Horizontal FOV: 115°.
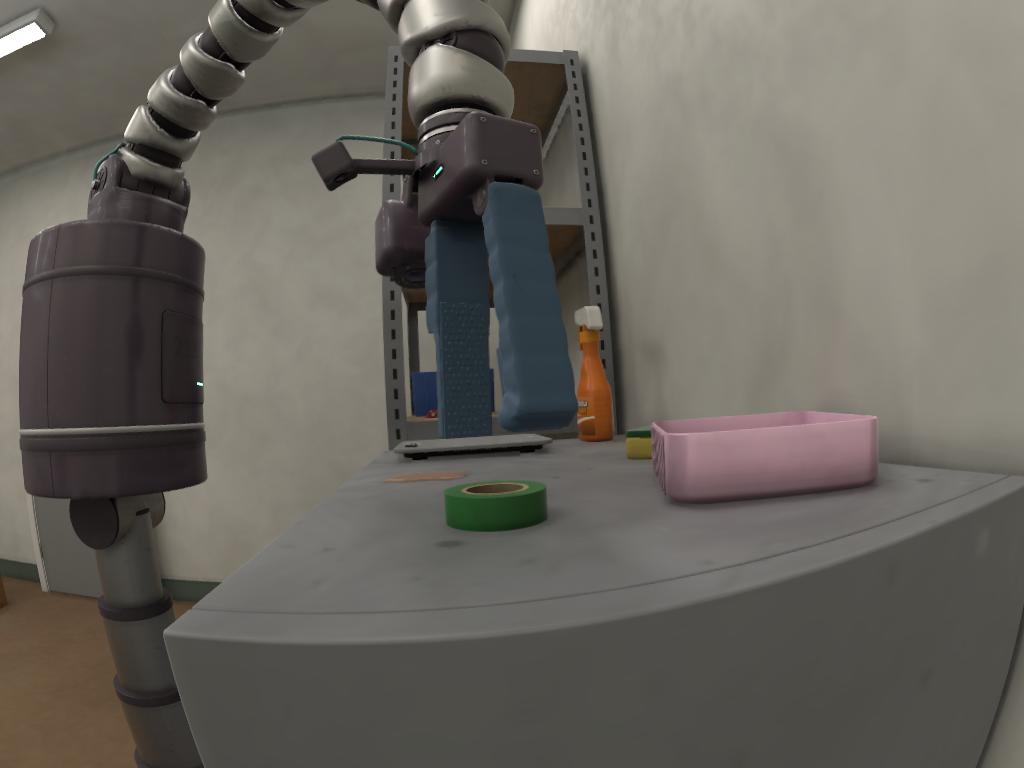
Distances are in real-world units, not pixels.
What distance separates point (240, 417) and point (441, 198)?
237.6cm

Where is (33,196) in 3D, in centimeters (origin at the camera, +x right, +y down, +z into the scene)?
(-307.7, -120.6, 209.2)

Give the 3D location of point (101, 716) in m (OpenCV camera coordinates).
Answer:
(-1.346, 1.090, 1.029)

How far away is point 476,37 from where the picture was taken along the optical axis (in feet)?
1.03

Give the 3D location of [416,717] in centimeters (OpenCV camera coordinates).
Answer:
(-3.1, 10.7, 13.7)

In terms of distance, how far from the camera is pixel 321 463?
7.637 ft

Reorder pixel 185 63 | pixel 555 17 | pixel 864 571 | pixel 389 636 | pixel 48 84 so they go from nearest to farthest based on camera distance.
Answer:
pixel 389 636, pixel 864 571, pixel 185 63, pixel 555 17, pixel 48 84

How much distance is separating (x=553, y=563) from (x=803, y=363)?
393mm

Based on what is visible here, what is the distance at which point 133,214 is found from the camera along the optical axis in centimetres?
52.6

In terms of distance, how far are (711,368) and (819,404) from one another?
221 mm

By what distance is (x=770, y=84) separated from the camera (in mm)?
446

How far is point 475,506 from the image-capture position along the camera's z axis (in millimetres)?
274

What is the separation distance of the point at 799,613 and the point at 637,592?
0.07 m

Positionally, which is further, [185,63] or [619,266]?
[619,266]

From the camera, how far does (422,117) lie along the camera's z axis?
1.086ft

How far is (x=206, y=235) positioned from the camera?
7.491 feet

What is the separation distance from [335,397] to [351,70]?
167.6 centimetres

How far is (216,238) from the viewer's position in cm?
229.1

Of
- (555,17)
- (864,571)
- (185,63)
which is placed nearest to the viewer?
(864,571)

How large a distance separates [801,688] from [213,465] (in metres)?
2.65

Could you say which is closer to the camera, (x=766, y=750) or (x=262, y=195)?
(x=766, y=750)

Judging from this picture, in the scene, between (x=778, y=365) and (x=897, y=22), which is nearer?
(x=897, y=22)

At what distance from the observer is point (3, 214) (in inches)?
80.51
